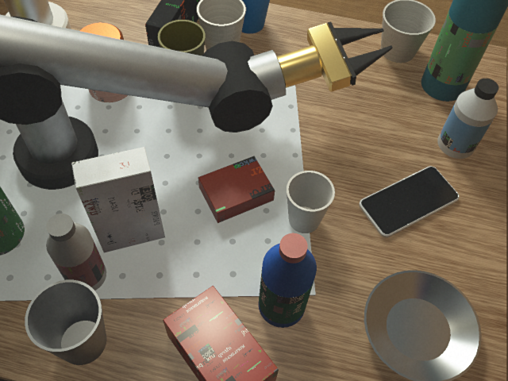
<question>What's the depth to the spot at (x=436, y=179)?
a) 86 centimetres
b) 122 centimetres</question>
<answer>a) 86 centimetres</answer>
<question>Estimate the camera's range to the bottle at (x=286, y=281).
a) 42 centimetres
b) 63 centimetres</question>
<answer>b) 63 centimetres</answer>
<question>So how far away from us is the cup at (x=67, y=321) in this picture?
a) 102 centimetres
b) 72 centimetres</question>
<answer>b) 72 centimetres</answer>
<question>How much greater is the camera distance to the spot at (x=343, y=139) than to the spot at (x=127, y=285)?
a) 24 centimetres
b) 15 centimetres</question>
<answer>b) 15 centimetres</answer>
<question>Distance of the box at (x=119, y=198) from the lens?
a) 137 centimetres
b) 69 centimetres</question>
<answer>b) 69 centimetres</answer>
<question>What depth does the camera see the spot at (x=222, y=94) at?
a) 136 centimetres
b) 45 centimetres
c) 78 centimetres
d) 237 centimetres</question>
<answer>c) 78 centimetres</answer>
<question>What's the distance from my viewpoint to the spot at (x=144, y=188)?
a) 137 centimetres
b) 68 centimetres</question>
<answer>b) 68 centimetres</answer>
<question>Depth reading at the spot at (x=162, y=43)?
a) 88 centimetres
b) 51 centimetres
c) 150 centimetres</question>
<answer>a) 88 centimetres</answer>
